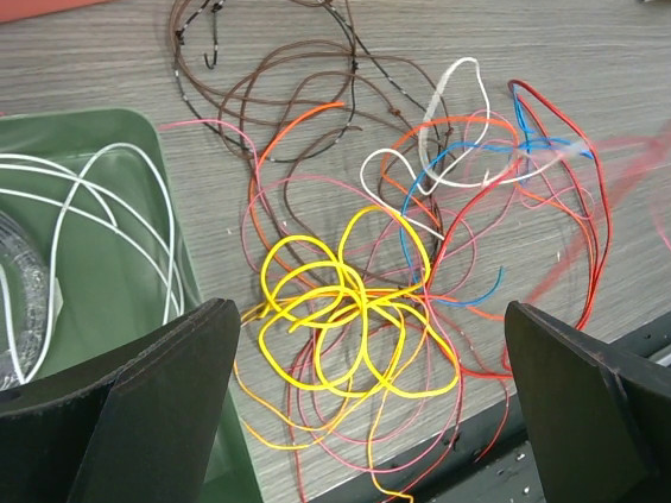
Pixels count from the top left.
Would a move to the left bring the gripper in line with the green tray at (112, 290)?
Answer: Yes
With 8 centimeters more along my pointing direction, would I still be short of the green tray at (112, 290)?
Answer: No
